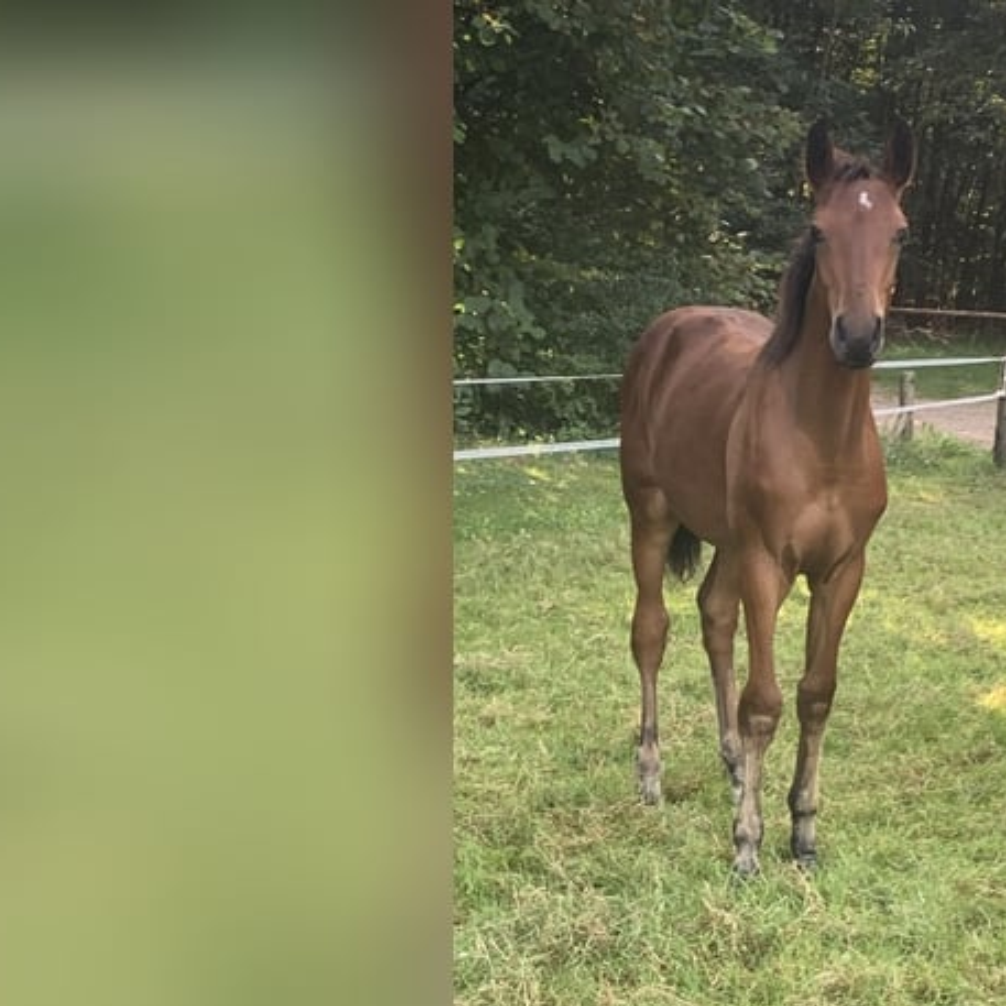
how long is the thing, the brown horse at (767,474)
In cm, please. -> approximately 165.0 cm
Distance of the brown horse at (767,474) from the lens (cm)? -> approximately 383.6 cm
